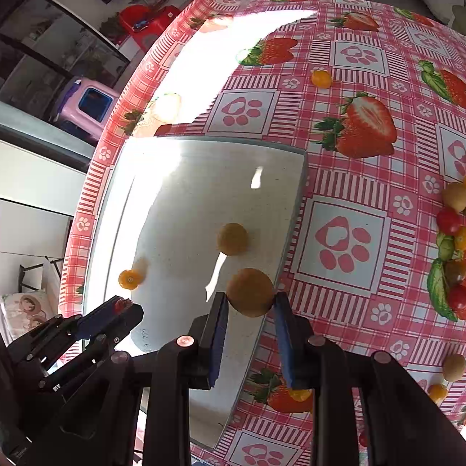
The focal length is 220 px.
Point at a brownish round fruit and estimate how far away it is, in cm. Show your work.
Pixel: (250, 289)
Endpoints: (232, 277), (270, 307)
Size in the image = √((270 - 232)² + (307 - 277)²) = 48 px
Actual size ≈ 2.6 cm
Depth = focal length × actual size / size in the image = 220 × 2.6 / 48 = 11.9 cm
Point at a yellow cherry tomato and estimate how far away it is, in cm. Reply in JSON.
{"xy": [322, 79], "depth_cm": 17.6}
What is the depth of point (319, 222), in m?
0.178
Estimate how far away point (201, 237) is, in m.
0.205
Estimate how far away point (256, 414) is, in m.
0.172
